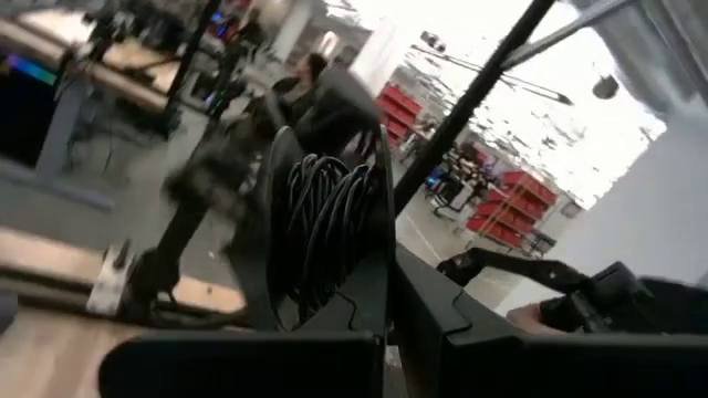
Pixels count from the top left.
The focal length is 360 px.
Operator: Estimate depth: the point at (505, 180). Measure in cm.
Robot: 489.2 cm
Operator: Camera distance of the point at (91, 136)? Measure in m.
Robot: 2.497 m
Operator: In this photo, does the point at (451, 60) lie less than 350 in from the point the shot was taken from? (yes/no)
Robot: Yes
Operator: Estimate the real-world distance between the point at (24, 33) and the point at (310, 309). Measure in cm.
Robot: 218.0 cm
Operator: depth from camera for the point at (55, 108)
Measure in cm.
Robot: 181.2 cm
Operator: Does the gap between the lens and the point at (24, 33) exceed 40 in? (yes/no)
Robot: Yes
